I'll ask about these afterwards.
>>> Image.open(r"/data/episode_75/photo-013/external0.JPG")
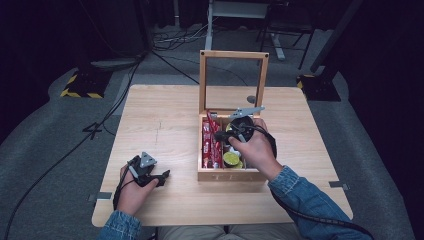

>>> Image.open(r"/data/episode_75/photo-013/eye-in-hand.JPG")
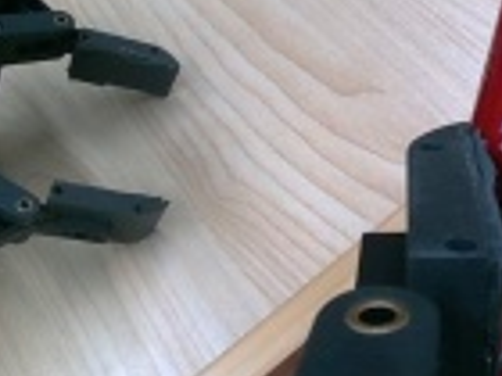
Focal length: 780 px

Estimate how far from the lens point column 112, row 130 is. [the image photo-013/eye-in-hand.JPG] 346 millimetres
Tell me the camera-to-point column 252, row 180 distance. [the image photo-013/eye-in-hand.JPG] 307 millimetres
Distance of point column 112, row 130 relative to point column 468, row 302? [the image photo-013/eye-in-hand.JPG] 283 millimetres
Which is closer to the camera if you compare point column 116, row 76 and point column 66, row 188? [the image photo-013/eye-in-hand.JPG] point column 66, row 188
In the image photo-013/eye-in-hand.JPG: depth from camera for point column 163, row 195 320 millimetres
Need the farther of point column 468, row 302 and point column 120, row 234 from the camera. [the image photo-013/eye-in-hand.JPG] point column 120, row 234
